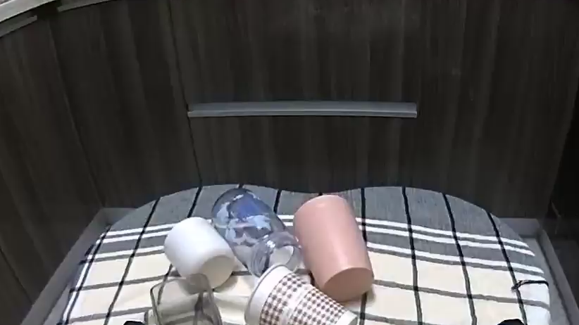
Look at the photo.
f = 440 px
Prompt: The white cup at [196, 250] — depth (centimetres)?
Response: 46.6 centimetres, roughly.

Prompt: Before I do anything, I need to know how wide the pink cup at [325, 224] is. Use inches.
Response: 2.6 inches wide.

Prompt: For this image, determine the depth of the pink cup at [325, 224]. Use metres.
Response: Roughly 0.484 metres from the viewpoint.

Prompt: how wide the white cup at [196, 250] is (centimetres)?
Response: Best guess: 8.7 centimetres.

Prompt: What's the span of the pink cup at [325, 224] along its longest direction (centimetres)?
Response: I make the pink cup at [325, 224] about 12.4 centimetres.

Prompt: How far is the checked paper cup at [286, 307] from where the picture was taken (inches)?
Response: It's 15.7 inches away.

